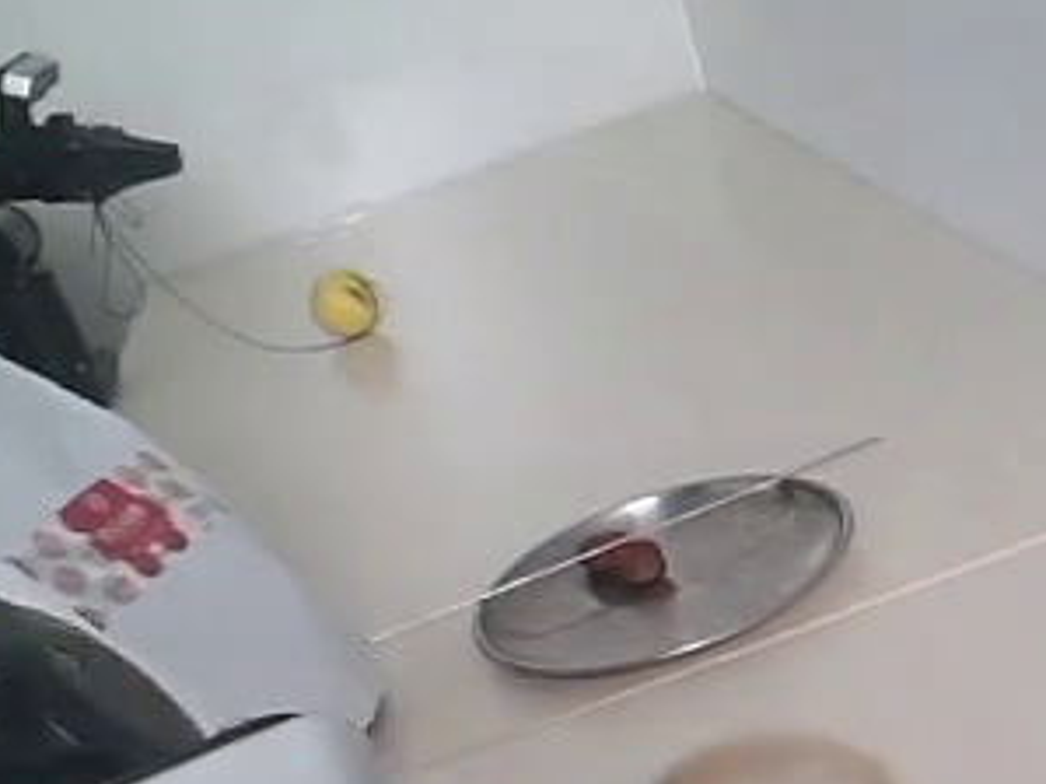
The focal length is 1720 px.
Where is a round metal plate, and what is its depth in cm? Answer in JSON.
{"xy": [750, 558], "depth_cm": 86.0}
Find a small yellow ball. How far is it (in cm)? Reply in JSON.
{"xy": [344, 299], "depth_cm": 147.9}
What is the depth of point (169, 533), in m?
0.788
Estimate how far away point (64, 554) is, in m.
0.748
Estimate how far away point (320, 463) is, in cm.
120.8
